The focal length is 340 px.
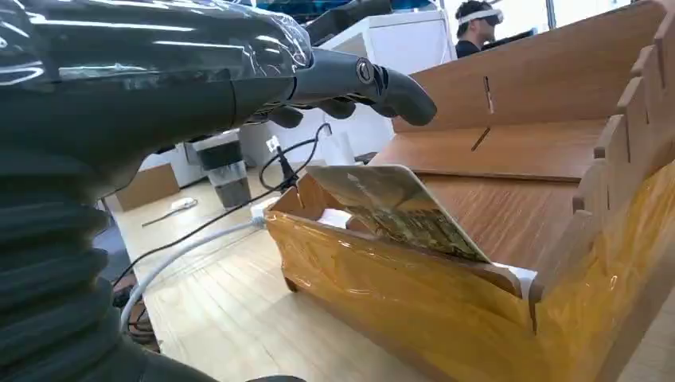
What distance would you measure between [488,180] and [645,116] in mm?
87

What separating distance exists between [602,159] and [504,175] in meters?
0.086

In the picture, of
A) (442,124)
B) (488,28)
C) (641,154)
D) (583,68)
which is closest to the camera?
(641,154)

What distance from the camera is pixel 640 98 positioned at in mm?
135

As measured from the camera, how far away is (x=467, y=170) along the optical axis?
22.6 cm

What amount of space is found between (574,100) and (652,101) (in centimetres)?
6.4

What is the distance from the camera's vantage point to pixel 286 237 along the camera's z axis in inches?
9.09

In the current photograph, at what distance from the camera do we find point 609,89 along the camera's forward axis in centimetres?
18.8

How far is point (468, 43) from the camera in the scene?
1751 mm

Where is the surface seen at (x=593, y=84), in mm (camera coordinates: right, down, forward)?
(143, -62, 192)

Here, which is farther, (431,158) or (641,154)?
(431,158)

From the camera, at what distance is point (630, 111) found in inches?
5.12

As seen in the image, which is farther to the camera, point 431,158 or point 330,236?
point 431,158

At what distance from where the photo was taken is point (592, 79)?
19.1 centimetres

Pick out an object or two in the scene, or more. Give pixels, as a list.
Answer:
- patterned card (397, 208)

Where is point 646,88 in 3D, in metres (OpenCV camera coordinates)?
(0.124, -0.043, 0.138)

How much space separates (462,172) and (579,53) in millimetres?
93

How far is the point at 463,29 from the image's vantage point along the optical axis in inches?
70.36
